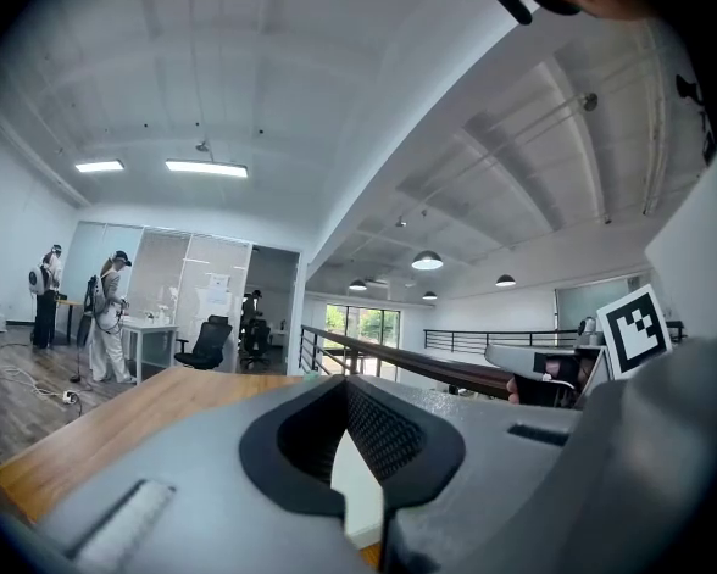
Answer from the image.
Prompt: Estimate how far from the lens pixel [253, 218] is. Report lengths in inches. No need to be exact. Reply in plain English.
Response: Pixel [253, 218] appears at a camera distance of 115 inches.

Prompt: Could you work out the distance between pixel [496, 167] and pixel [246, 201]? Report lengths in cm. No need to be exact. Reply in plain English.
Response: The real-world distance between pixel [496, 167] and pixel [246, 201] is approximately 446 centimetres.

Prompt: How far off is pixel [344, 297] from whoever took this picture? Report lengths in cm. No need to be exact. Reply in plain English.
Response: Pixel [344, 297] appears at a camera distance of 643 centimetres.

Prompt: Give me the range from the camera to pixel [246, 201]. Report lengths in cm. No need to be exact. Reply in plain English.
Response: The z-distance from the camera to pixel [246, 201] is 289 centimetres.

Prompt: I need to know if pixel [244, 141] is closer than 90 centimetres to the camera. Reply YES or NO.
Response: NO

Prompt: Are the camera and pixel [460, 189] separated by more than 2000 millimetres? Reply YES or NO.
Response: YES

